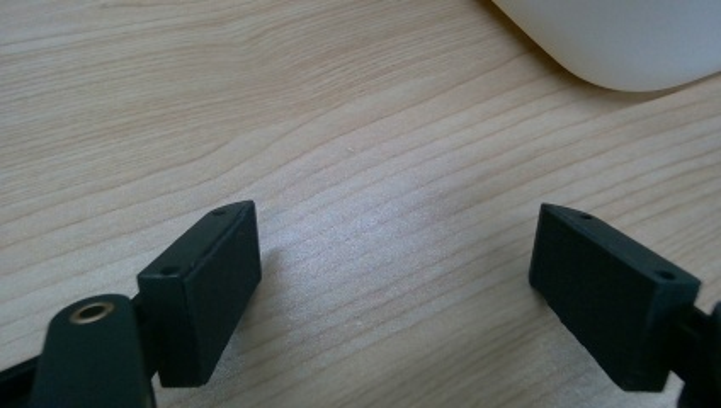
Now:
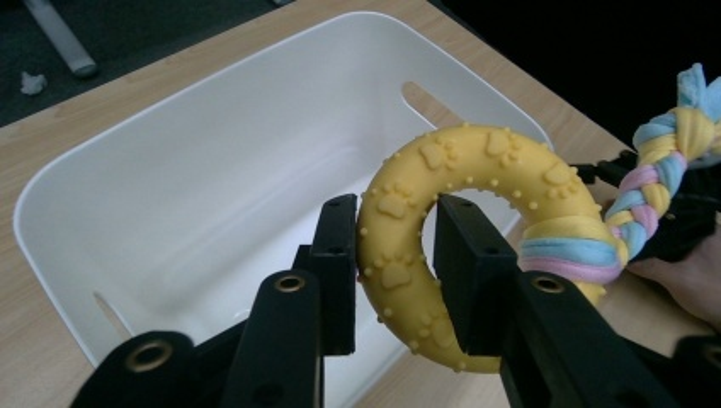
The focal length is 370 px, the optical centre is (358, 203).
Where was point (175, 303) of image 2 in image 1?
out of view
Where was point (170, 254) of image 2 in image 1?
out of view
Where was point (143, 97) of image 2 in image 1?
out of view
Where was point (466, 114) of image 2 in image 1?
out of view
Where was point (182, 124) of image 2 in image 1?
out of view
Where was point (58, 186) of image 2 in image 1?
out of view
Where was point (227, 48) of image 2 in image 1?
out of view
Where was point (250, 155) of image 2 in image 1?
out of view
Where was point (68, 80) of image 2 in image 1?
out of view
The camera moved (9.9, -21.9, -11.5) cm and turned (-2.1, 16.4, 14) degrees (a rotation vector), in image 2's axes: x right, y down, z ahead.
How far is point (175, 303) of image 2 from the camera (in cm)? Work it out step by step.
Match in image 1: out of view, so can't triangulate
Depth by eye ≈ 29.1 cm
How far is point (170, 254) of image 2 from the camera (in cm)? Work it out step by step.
Match in image 1: out of view, so can't triangulate
Depth by eye ≈ 29.5 cm
